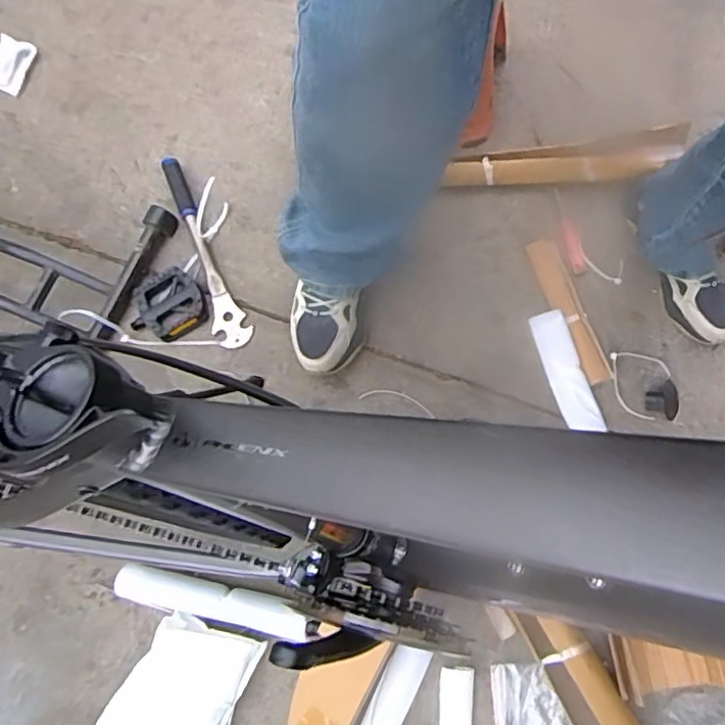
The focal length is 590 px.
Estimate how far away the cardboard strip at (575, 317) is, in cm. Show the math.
Edges: (537, 240), (599, 384)
Physical size across the line of sight ~ 24.7 cm
Size in the image = sqrt((599 - 537)**2 + (384 - 240)**2) = 157 px
Depth = focal length * physical size / size in the image = 590 * 24.7 / 157 = 92.8 cm
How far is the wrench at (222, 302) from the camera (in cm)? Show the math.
Edges: (161, 161), (244, 346)
Physical size across the line of sight ~ 33.1 cm
Size in the image = sqrt((244 - 161)**2 + (346 - 161)**2) = 203 px
Depth = focal length * physical size / size in the image = 590 * 33.1 / 203 = 96.2 cm
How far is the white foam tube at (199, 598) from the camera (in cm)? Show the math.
Edges: (115, 578), (307, 625)
Physical size across the line of sight ~ 26.8 cm
Size in the image = sqrt((307 - 115)**2 + (625 - 578)**2) = 198 px
Depth = focal length * physical size / size in the image = 590 * 26.8 / 198 = 79.9 cm
